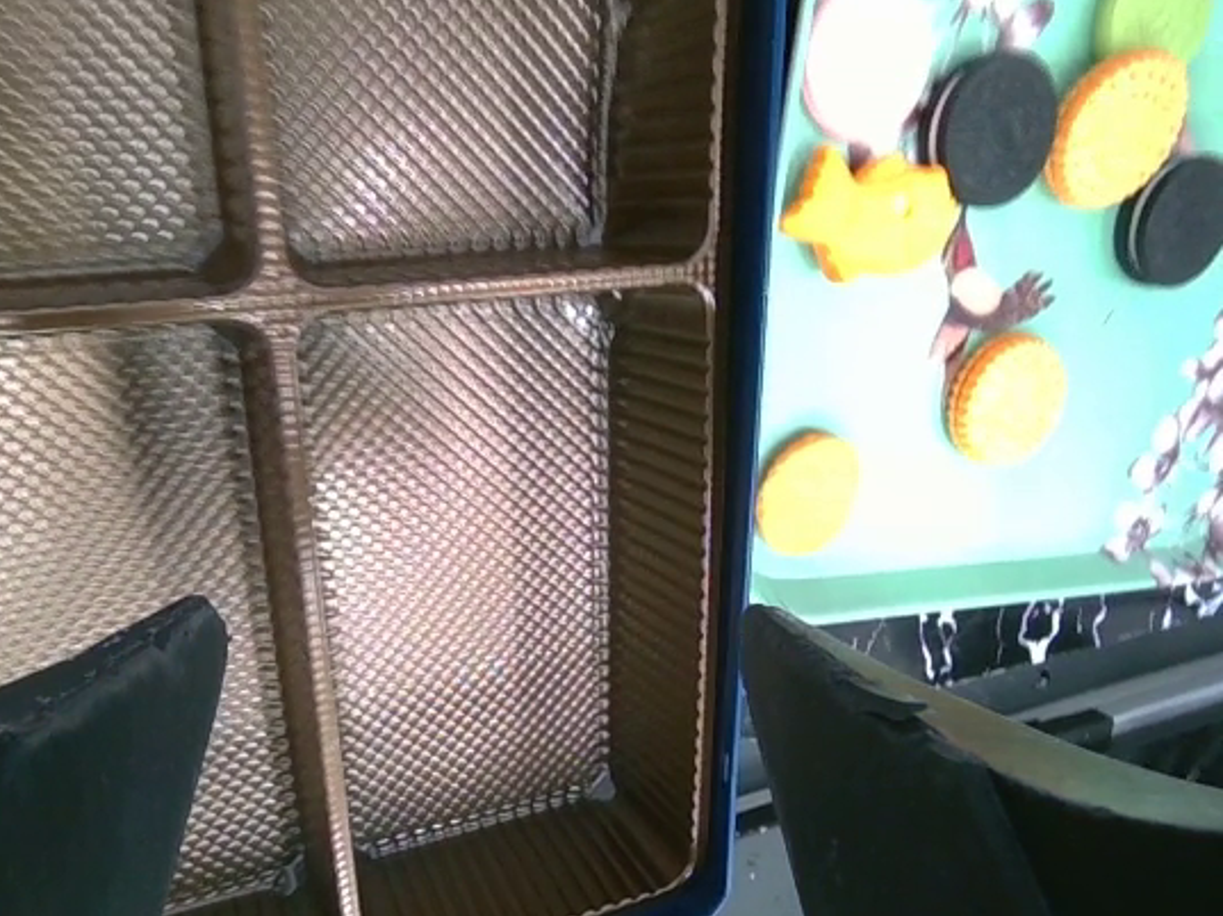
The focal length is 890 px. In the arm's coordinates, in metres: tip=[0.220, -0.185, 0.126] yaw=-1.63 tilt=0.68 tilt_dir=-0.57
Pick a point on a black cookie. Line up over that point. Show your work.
Black cookie: pixel (987, 131)
Going straight down, the gripper lands at: (356, 480)
Error right in the image ~ 0.201 m
Error up in the image ~ 0.096 m
Image right, in the arm's axes = (cos(yaw), sin(yaw)) = (cos(-1.63), sin(-1.63)) = (-0.059, -0.998)
Image up, in the arm's axes = (-sin(yaw), cos(yaw)) = (0.998, -0.059)
Move = error right * image right + error up * image up = 0.201 * (-0.059, -0.998) + 0.096 * (0.998, -0.059) = (0.084, -0.206) m
New position = tip + move = (0.220, -0.185) + (0.084, -0.206) = (0.304, -0.391) m
Length of the move = sqrt(0.084**2 + (-0.206)**2) = 0.222 m
Lined up before the move (within 0.02 m)? 0.222 >= 0.02, so no
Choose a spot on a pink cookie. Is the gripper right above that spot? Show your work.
Pink cookie: pixel (871, 42)
Going straight down, the gripper lands at: (356, 480)
Error right in the image ~ 0.158 m
Error up in the image ~ 0.119 m
Image right, in the arm's axes = (cos(yaw), sin(yaw)) = (cos(-1.63), sin(-1.63)) = (-0.059, -0.998)
Image up, in the arm's axes = (-sin(yaw), cos(yaw)) = (0.998, -0.059)
Move = error right * image right + error up * image up = 0.158 * (-0.059, -0.998) + 0.119 * (0.998, -0.059) = (0.109, -0.165) m
New position = tip + move = (0.220, -0.185) + (0.109, -0.165) = (0.329, -0.350) m
Length of the move = sqrt(0.109**2 + (-0.165)**2) = 0.198 m
Lined up (within 0.02 m)? 0.198 >= 0.02, so no
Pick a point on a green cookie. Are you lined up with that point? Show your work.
Green cookie: pixel (1155, 5)
Going straight down, the gripper lands at: (356, 480)
Error right in the image ~ 0.268 m
Error up in the image ~ 0.137 m
Image right, in the arm's axes = (cos(yaw), sin(yaw)) = (cos(-1.63), sin(-1.63)) = (-0.059, -0.998)
Image up, in the arm's axes = (-sin(yaw), cos(yaw)) = (0.998, -0.059)
Move = error right * image right + error up * image up = 0.268 * (-0.059, -0.998) + 0.137 * (0.998, -0.059) = (0.121, -0.276) m
New position = tip + move = (0.220, -0.185) + (0.121, -0.276) = (0.341, -0.461) m
Length of the move = sqrt(0.121**2 + (-0.276)**2) = 0.301 m
Lined up (within 0.02 m)? 0.301 >= 0.02, so no
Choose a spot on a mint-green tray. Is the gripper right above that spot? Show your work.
Mint-green tray: pixel (946, 532)
Going straight down, the gripper lands at: (356, 480)
Error right in the image ~ 0.233 m
Error up in the image ~ -0.045 m
Image right, in the arm's axes = (cos(yaw), sin(yaw)) = (cos(-1.63), sin(-1.63)) = (-0.059, -0.998)
Image up, in the arm's axes = (-sin(yaw), cos(yaw)) = (0.998, -0.059)
Move = error right * image right + error up * image up = 0.233 * (-0.059, -0.998) + (-0.045) * (0.998, -0.059) = (-0.059, -0.230) m
New position = tip + move = (0.220, -0.185) + (-0.059, -0.230) = (0.161, -0.415) m
Length of the move = sqrt((-0.059)**2 + (-0.230)**2) = 0.237 m
Lined up (within 0.02 m)? 0.237 >= 0.02, so no
